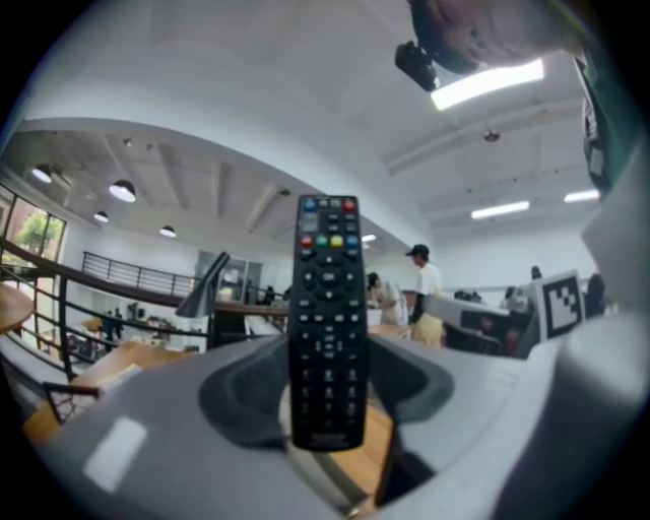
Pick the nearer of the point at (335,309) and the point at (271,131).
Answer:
The point at (335,309)
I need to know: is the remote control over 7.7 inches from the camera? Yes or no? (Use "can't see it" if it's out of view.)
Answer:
No
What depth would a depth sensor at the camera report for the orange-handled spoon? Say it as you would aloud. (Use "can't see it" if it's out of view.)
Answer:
can't see it
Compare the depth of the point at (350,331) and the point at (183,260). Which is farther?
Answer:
The point at (183,260)
